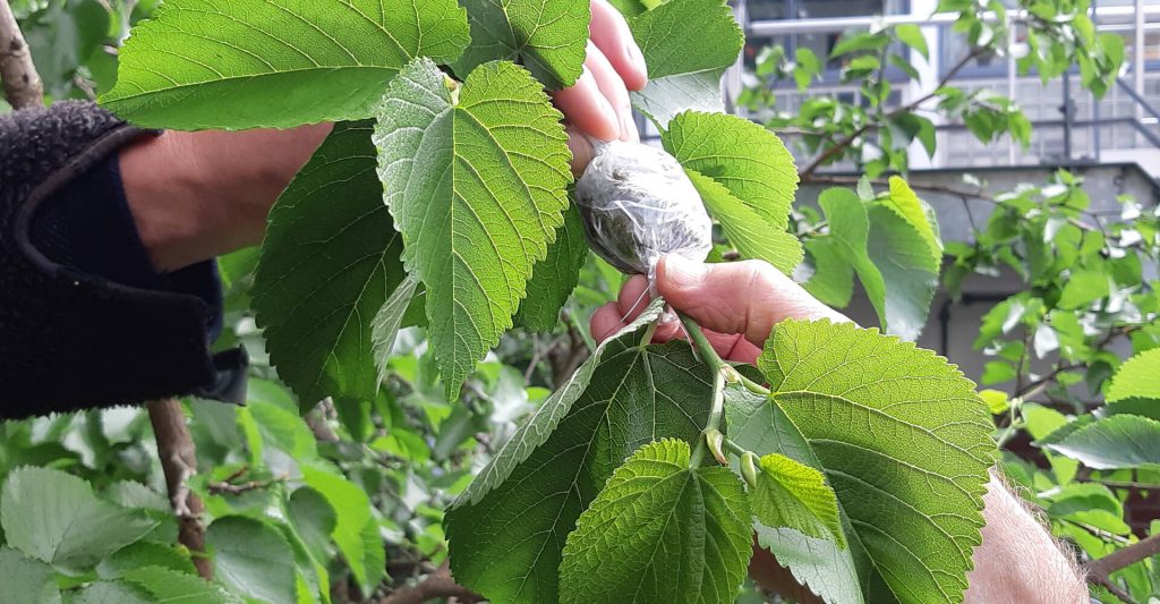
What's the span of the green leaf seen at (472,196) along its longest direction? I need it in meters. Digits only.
0.11

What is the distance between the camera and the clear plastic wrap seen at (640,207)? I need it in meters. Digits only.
0.65

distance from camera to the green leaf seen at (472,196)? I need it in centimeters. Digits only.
55

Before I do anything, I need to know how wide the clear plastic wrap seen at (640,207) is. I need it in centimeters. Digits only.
5

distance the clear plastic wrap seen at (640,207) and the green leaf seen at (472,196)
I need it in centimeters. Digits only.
11

